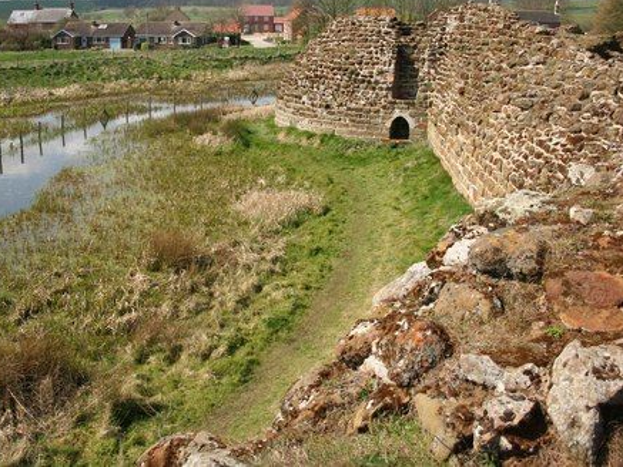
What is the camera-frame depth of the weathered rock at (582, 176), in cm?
737.3
